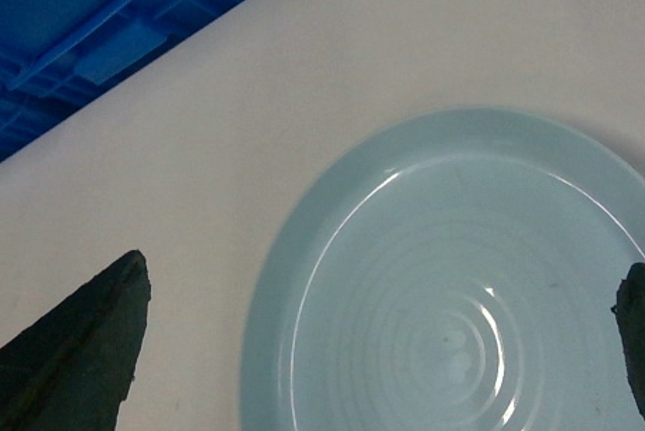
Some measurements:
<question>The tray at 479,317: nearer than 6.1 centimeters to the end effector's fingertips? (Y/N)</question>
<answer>N</answer>
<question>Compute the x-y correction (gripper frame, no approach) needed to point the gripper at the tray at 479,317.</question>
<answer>4.3 centimeters to the right, 8.5 centimeters down</answer>
